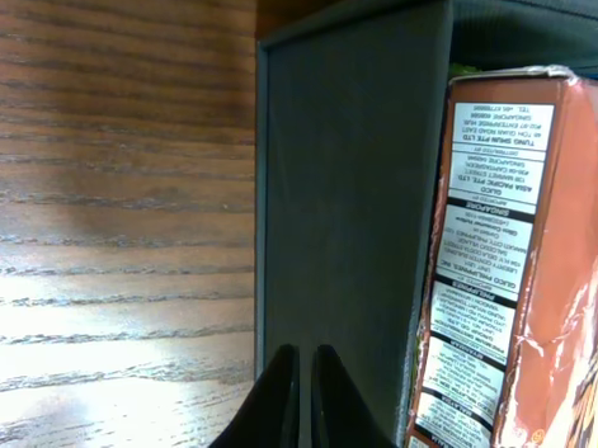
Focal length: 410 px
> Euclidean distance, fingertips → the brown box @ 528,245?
55 mm
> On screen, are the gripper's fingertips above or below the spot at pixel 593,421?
above
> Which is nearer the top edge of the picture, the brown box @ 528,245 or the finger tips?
the brown box @ 528,245
